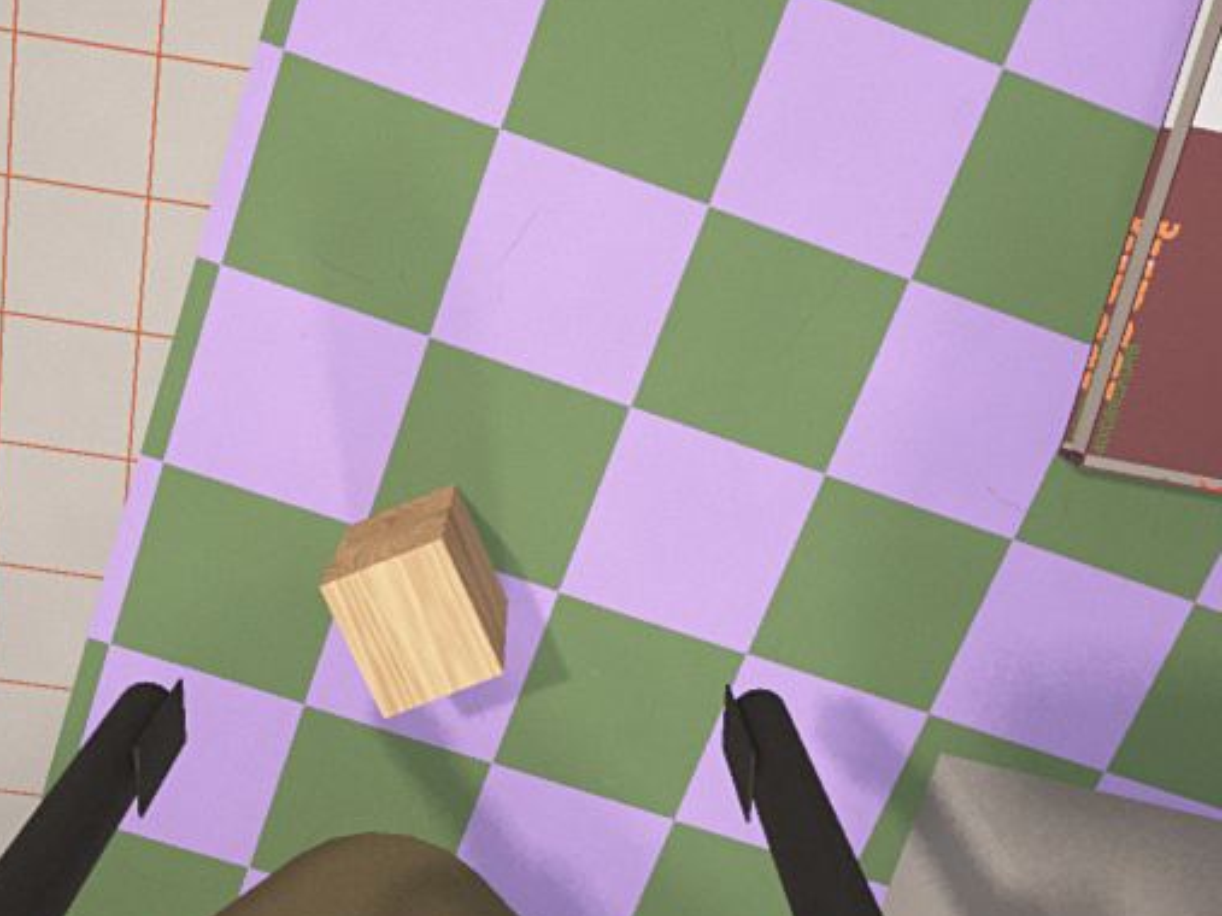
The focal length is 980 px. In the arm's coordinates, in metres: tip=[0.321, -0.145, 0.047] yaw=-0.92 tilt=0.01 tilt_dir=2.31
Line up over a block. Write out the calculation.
Block: at (418, 601)
Going straight down, the gripper lands at: (470, 611)
Offset right in the image ≈ -0.010 m
Offset up in the image ≈ 0.001 m
Image right, in the arm's axes = (cos(yaw), sin(yaw)) = (cos(-0.92), sin(-0.92)) = (0.606, -0.796)
Image up, in the arm's axes = (-sin(yaw), cos(yaw)) = (0.796, 0.606)
Move = offset right × image right + offset up × image up = -0.010 × (0.606, -0.796) + 0.001 × (0.796, 0.606) = (-0.005, 0.009) m
New position = tip + move = (0.321, -0.145) + (-0.005, 0.009) = (0.316, -0.136) m
Distance to move = √((-0.005)² + 0.009²) = 0.010 m
Lined up to begin with (within 0.02 m)? 0.010 < 0.02, so yes
